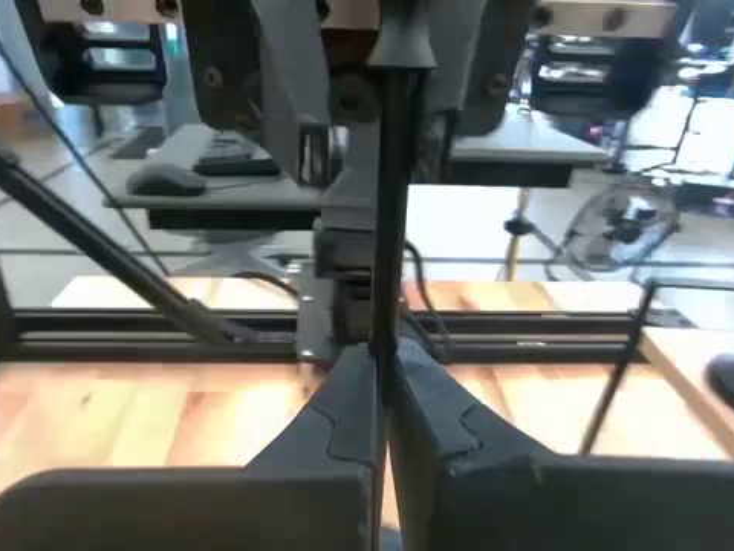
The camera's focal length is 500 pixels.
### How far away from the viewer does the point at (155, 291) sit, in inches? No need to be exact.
18

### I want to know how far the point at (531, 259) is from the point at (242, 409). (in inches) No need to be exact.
105

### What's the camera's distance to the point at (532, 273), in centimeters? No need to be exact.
270

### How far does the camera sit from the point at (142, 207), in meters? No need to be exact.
0.72

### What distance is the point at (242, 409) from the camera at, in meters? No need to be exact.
0.43

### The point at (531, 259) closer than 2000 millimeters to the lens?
no

